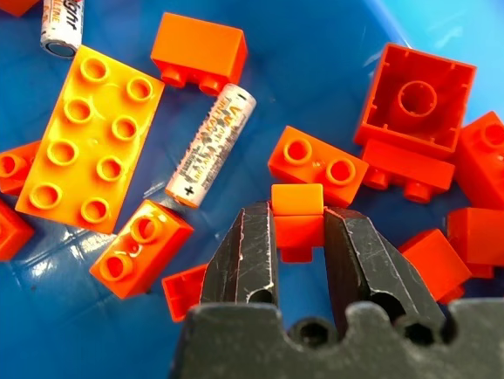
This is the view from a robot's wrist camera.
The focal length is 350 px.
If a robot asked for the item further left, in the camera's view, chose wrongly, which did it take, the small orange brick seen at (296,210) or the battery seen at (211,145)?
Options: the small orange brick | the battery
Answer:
the small orange brick
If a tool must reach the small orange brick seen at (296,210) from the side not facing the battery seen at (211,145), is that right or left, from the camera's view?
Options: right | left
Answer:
right
